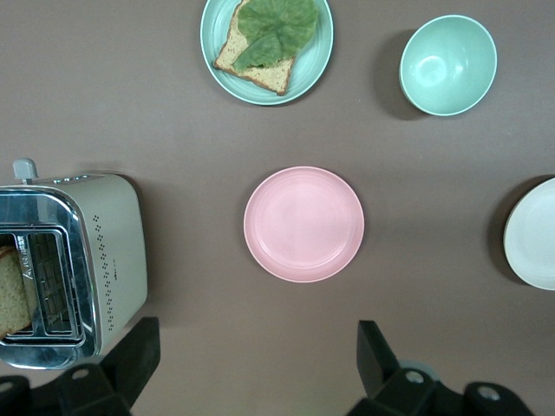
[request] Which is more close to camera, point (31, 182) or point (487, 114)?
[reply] Point (31, 182).
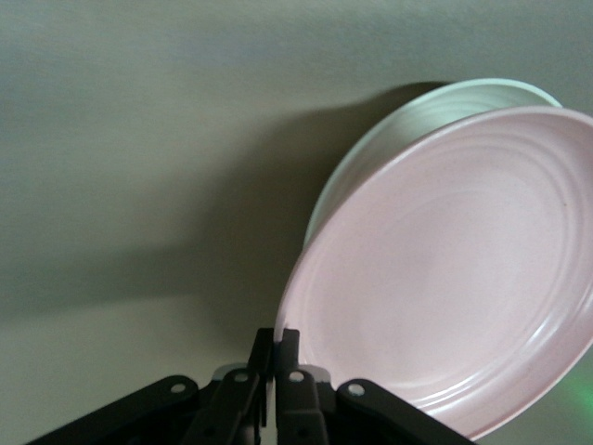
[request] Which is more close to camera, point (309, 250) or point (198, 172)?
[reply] Point (309, 250).
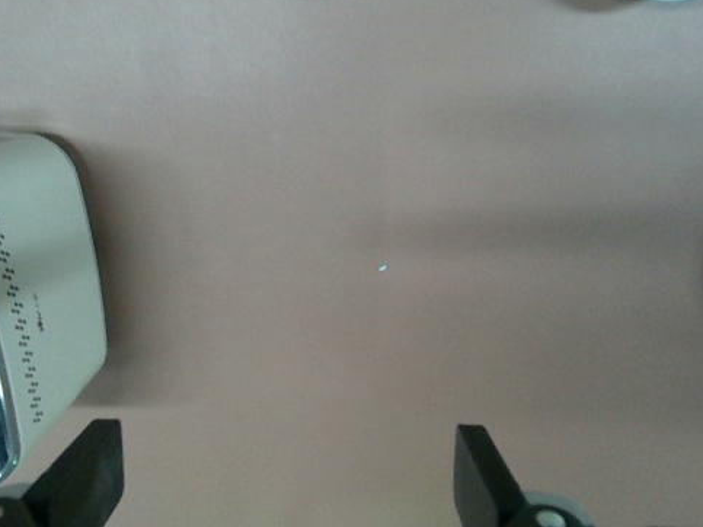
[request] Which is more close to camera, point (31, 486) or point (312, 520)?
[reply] Point (31, 486).
